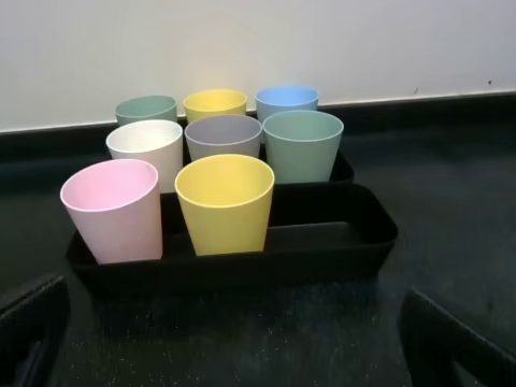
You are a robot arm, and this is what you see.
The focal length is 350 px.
- the pink cup located at [113, 210] physical width: 6.4 centimeters
